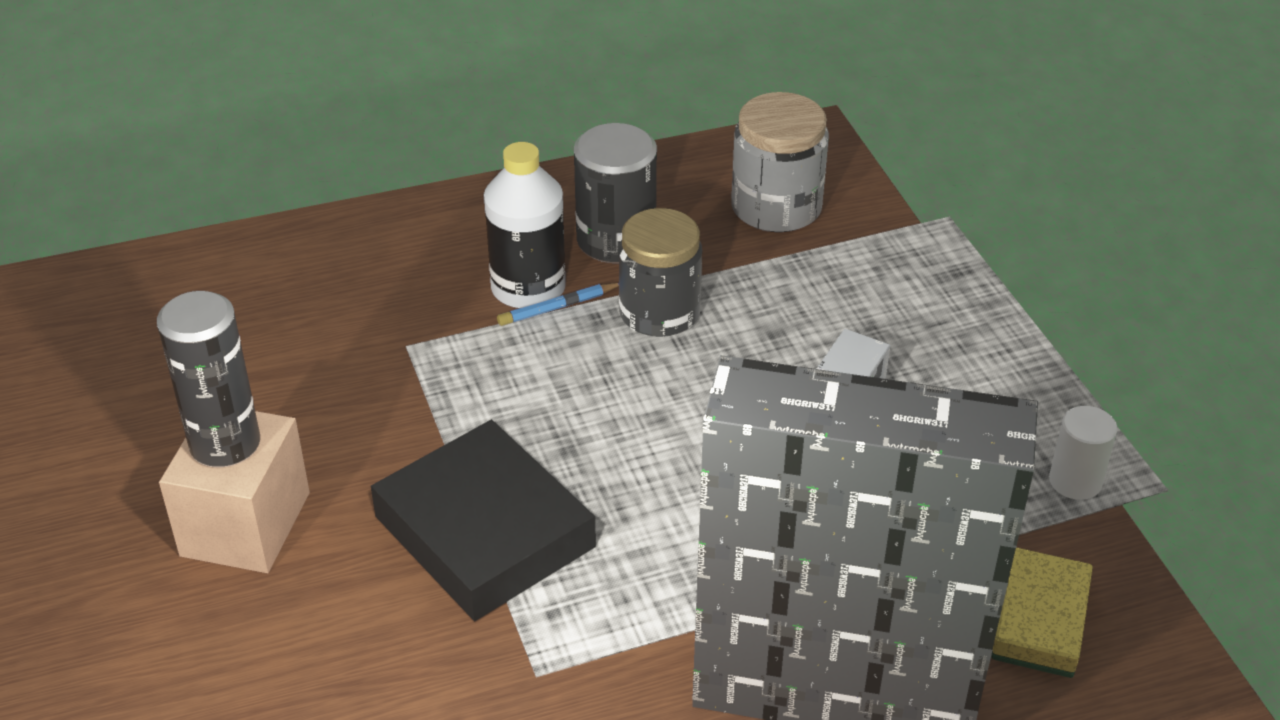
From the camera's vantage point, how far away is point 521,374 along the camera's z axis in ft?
4.825

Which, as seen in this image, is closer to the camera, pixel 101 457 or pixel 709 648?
pixel 709 648

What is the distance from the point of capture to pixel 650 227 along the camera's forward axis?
1.466 meters

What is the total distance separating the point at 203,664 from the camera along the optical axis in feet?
4.099

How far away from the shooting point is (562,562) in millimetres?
1309

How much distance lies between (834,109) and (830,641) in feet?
2.513

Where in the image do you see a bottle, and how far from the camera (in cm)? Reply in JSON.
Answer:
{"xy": [525, 230], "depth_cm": 147.4}

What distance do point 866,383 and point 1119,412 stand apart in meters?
1.708

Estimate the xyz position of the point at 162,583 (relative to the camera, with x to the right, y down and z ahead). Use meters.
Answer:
(-0.362, 0.170, 1.304)

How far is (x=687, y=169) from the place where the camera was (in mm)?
1686

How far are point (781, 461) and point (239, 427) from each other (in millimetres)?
436

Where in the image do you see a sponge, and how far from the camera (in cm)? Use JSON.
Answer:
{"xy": [1043, 613], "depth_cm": 125.3}

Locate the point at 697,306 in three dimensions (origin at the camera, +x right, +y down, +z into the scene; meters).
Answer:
(0.050, -0.047, 1.501)

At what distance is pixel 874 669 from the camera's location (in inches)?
45.30

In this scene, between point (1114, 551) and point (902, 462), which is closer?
point (902, 462)

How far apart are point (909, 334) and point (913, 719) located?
0.429 meters

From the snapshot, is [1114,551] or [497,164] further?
[497,164]

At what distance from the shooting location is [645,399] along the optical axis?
1449 millimetres

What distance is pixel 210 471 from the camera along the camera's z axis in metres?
1.272
